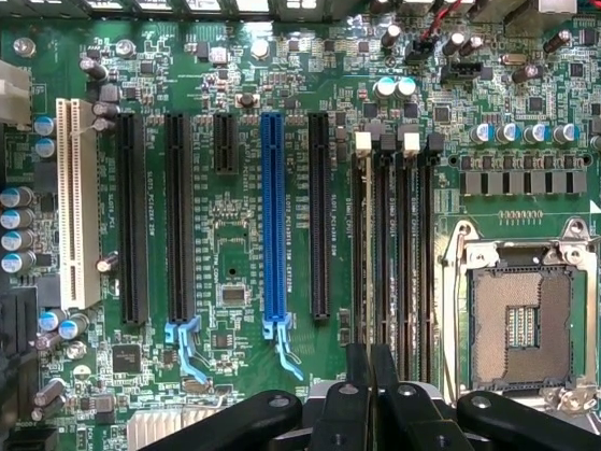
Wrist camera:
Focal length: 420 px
1. the square silver processor socket at pixel <526, 311>, width
Around 48 mm
2. Find the depth of the square silver processor socket at pixel <526, 311>.
Around 202 mm
